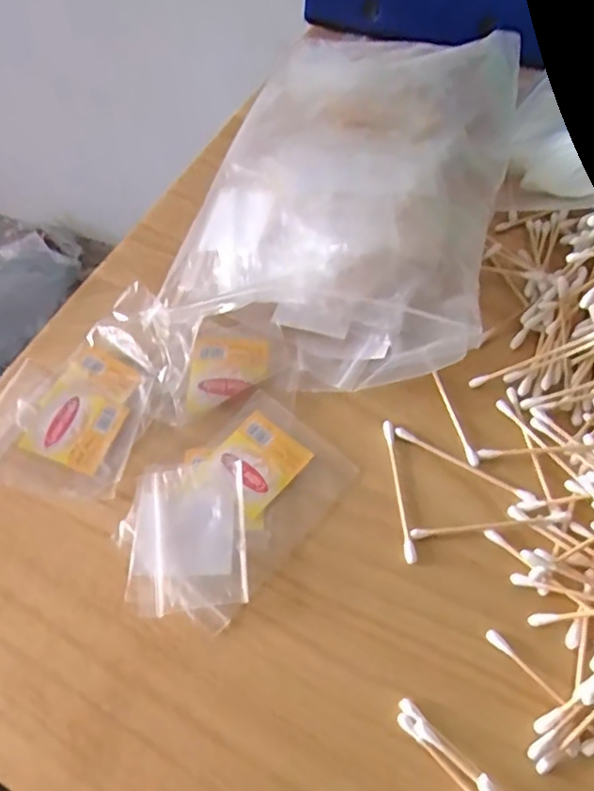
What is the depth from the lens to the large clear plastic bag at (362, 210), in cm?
36.9
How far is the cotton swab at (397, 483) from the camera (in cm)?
29.1
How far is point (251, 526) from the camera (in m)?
0.28
